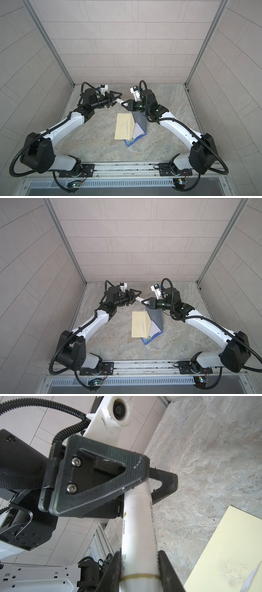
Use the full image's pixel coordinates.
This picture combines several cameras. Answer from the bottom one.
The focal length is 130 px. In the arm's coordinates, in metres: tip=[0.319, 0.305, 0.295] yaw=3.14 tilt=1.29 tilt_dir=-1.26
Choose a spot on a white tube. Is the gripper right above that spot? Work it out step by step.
White tube: at (139, 530)
Where the gripper would land: (244, 581)
Gap right in the picture ≈ 0.014 m, after correcting for the viewing angle (in raw pixels, the point is left of the landing spot)
Gap up in the picture ≈ 0.013 m
Picture right, in the arm's axes = (cos(yaw), sin(yaw)) = (cos(3.14), sin(3.14)) = (-1.000, 0.002)
Picture up, in the arm's axes = (-sin(yaw), cos(yaw)) = (-0.002, -1.000)
Move = gap right · picture right + gap up · picture up = 0.014 · (-1.000, 0.002) + 0.013 · (-0.002, -1.000) = (-0.014, -0.013) m
Goal = tip + move = (0.319, 0.305) + (-0.014, -0.013) = (0.305, 0.292) m
Distance to move = √((-0.014)² + (-0.013)²) = 0.019 m
Lined up (within 0.02 m)? 0.019 < 0.02, so yes
